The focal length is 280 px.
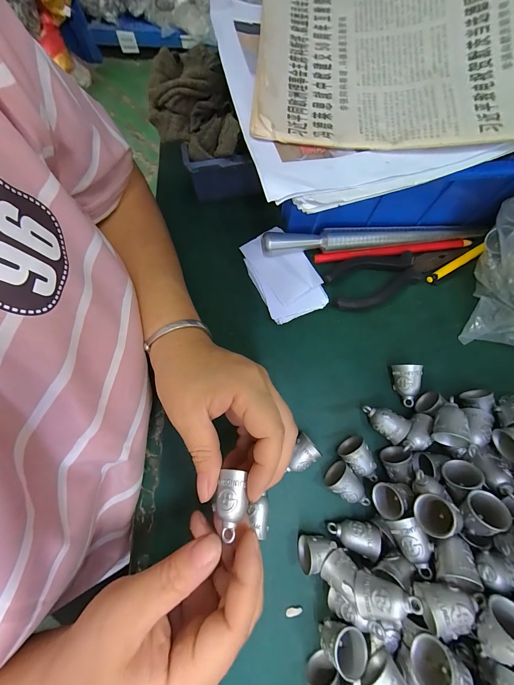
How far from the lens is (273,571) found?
0.221 m

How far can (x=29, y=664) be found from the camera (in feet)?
0.508

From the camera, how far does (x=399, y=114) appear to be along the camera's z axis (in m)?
0.214

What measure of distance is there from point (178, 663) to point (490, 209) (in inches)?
16.49

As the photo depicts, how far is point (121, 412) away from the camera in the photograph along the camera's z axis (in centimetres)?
18.5

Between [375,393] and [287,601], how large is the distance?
18.4cm

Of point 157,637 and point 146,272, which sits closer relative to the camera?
point 157,637

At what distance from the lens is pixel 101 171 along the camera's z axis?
0.596 feet

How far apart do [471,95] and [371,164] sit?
8.9 centimetres

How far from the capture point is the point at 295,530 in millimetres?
230

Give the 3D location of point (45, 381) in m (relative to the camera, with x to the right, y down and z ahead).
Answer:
(-0.110, 0.020, 0.143)

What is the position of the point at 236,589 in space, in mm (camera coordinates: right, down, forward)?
(-11, 132, 147)

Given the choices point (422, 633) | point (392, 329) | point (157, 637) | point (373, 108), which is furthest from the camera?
point (392, 329)

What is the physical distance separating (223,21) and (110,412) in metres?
0.342

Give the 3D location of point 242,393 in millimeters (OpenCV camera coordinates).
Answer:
(-9, 31, 167)

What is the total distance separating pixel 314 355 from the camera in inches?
10.59

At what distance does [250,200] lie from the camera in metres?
0.302

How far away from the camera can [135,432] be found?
0.658 ft

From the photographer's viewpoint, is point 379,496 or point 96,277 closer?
point 96,277

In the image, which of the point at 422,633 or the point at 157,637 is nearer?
the point at 157,637

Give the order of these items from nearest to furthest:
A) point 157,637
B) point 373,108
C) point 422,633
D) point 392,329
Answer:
point 157,637 < point 422,633 < point 373,108 < point 392,329

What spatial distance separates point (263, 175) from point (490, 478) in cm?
28.1

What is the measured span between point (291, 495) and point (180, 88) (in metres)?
0.370
